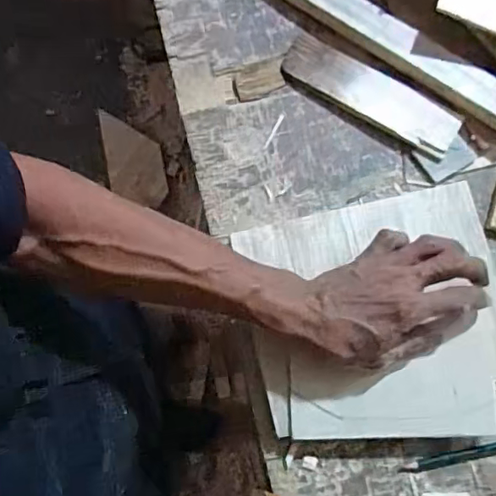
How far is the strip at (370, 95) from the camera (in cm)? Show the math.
Edges: (288, 49), (454, 141)
Actual size ≈ 17.0 cm
Size in pixels = √((454 - 288)² + (141 - 49)²) = 190 px
Focal length ≈ 550 px
Distance = focal length × actual size / size in pixels = 550 × 17.0 / 190 = 49.2 cm
